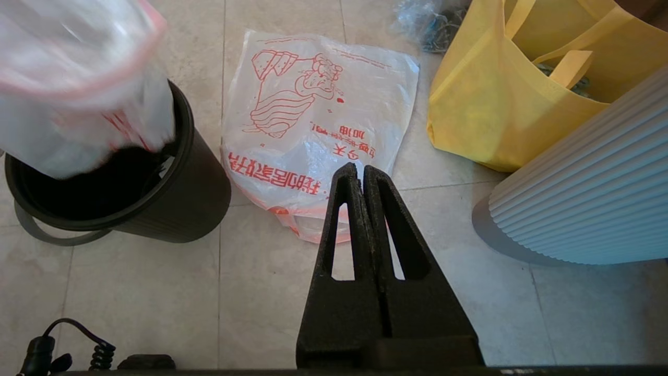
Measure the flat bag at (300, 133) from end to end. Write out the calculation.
Actual size ~ 36.4 cm
Edge pixels: (222, 115), (396, 157)
Size in the image = sqrt((396 - 222)**2 + (157 - 115)**2) = 179 px
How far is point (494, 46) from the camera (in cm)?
48.0
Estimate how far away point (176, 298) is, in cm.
61.6
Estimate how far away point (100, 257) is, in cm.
64.1
